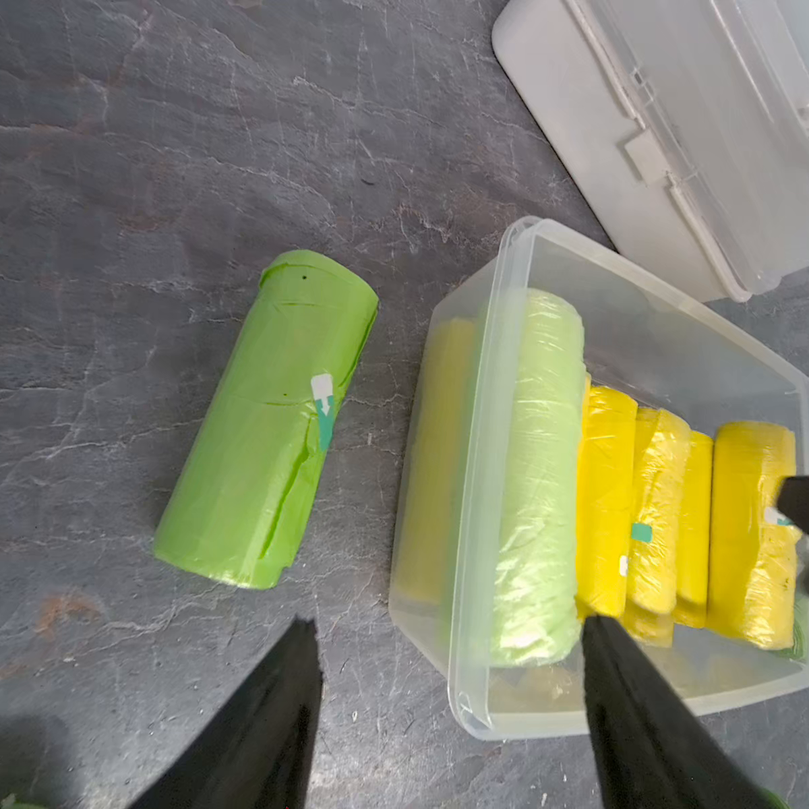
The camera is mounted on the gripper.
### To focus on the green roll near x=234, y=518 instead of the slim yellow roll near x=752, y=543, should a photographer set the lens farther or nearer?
nearer

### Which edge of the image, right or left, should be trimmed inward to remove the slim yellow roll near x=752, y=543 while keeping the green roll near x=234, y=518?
right

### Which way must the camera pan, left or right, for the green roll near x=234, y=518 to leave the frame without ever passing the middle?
right

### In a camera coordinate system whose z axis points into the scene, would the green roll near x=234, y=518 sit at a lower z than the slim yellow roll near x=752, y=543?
yes

